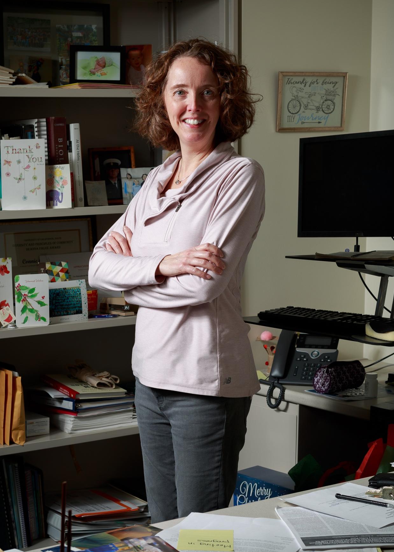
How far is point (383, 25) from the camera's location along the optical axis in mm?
3026

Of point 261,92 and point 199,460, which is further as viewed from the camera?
point 261,92

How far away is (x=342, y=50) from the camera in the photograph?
3.03 m

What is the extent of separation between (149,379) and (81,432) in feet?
3.33

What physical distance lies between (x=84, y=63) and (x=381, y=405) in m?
1.58

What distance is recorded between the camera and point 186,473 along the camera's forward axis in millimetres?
1654

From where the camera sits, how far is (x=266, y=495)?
2299mm

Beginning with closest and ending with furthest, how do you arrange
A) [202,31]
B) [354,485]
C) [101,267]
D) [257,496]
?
[354,485] < [101,267] < [257,496] < [202,31]

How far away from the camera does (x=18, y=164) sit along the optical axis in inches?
98.0

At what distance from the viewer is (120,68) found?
2.69m

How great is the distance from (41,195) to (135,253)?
78 cm

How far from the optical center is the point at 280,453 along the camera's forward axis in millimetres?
2505

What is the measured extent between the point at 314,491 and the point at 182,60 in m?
1.08

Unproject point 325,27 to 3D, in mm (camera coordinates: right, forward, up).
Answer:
(524, 2992, 1010)

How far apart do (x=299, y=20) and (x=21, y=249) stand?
4.68 ft

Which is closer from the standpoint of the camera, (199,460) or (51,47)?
(199,460)

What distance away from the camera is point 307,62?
2.97 m

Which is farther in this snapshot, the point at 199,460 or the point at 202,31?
the point at 202,31

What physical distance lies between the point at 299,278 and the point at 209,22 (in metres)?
1.07

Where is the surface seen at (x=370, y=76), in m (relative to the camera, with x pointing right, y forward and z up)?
(0.73, 3.09, 0.84)

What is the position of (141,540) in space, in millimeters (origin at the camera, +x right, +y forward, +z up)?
(-95, 1225, -449)

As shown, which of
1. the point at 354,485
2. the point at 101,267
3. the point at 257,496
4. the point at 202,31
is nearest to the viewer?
the point at 354,485

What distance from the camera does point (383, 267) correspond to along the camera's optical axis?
226 centimetres
